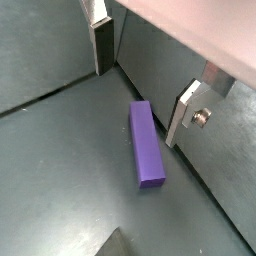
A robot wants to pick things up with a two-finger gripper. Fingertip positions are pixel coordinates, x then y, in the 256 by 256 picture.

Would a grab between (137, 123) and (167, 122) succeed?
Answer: No

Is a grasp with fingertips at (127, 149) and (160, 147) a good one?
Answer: Yes

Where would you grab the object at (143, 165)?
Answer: [[125, 145], [161, 141]]

